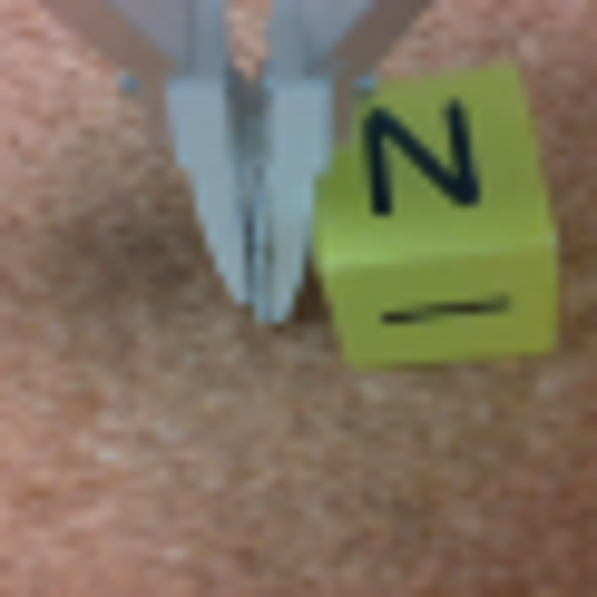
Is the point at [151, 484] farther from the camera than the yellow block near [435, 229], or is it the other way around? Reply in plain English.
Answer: As for the point at [151, 484] and the yellow block near [435, 229], the farther away is the yellow block near [435, 229].
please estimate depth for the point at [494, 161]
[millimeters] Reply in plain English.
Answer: The point at [494, 161] lies at roughly 219 millimeters from the camera.
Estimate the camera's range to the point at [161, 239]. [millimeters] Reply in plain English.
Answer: Measured from the camera, the point at [161, 239] is 200 millimeters away.
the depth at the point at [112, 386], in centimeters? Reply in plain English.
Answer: The distance from the camera to the point at [112, 386] is 18.6 centimeters.
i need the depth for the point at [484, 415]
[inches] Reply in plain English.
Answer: The point at [484, 415] is at a depth of 6.7 inches.
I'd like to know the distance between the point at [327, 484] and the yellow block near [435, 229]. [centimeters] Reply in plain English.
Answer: The Euclidean distance from the point at [327, 484] to the yellow block near [435, 229] measures 6.8 centimeters.
